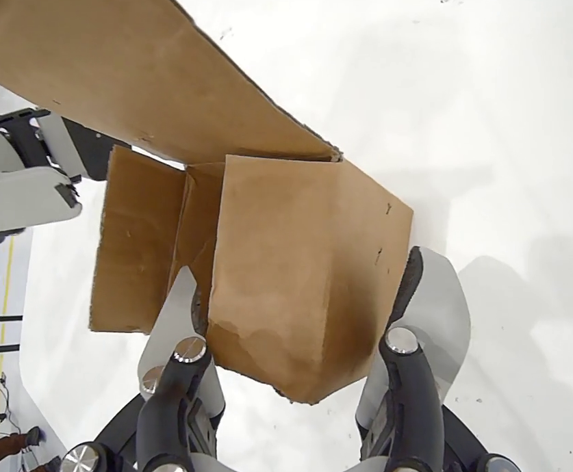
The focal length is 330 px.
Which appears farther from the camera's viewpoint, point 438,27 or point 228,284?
point 438,27

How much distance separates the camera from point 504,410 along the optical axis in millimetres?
127

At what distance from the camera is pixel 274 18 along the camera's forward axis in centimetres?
24.6

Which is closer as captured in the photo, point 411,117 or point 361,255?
point 361,255

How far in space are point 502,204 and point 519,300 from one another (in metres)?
0.043

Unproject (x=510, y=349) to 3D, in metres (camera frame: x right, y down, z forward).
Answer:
(0.095, 0.049, 0.130)

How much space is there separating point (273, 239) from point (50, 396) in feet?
1.608

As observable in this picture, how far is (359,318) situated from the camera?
0.105 meters

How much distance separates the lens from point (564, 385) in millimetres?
116

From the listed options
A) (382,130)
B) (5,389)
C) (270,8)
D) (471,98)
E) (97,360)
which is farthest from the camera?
(5,389)

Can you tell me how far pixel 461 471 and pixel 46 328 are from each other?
1.778 ft

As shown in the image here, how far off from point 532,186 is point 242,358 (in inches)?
5.43

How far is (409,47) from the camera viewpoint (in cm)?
17.8

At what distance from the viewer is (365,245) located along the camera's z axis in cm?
10.9

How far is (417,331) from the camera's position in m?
0.084

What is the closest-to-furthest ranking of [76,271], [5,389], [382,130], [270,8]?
[382,130] → [270,8] → [76,271] → [5,389]

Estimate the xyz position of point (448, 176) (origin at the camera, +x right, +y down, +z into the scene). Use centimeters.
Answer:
(7.7, -2.9, 15.7)

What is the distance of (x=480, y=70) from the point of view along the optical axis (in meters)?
0.154

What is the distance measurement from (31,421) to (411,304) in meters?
2.663

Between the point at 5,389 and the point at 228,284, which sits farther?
the point at 5,389

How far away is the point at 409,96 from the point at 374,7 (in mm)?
64

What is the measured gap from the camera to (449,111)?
0.161 m

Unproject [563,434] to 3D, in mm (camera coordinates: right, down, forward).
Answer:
(109, 79, 113)
